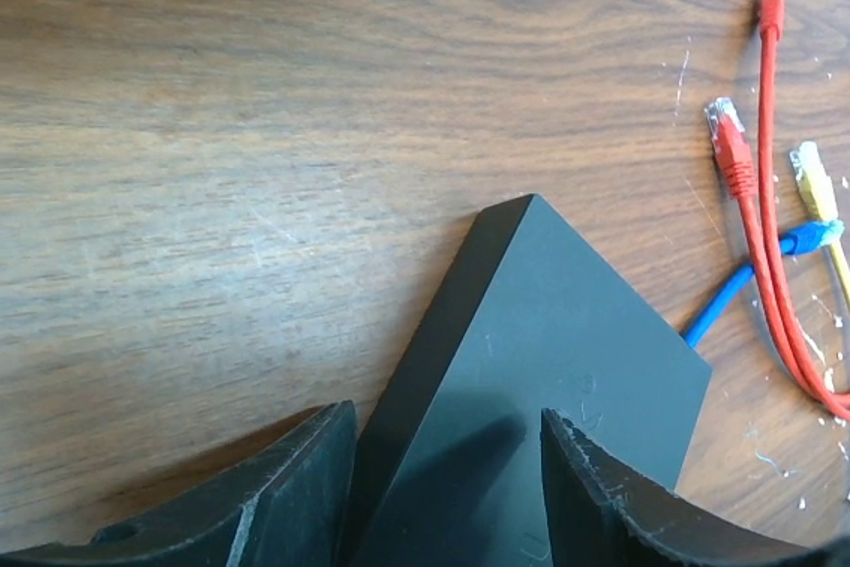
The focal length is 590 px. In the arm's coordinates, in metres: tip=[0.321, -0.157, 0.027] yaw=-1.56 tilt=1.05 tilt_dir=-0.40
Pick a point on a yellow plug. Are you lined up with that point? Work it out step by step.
Yellow plug: at (814, 183)
Spot straight below the gripper: (446, 419)
Gap right in the image ≈ 0.227 m
Gap up in the image ≈ 0.108 m
Image right, in the arm's axes = (cos(yaw), sin(yaw)) = (cos(-1.56), sin(-1.56)) = (0.011, -1.000)
Image up, in the arm's axes = (-sin(yaw), cos(yaw)) = (1.000, 0.011)
Move = gap right × image right + gap up × image up = 0.227 × (0.011, -1.000) + 0.108 × (1.000, 0.011) = (0.110, -0.226) m
Target = tip + move = (0.321, -0.157) + (0.110, -0.226) = (0.431, -0.383) m
Distance to move = √(0.110² + (-0.226)²) = 0.251 m
Lined up (within 0.02 m)? 0.251 ≥ 0.02, so no
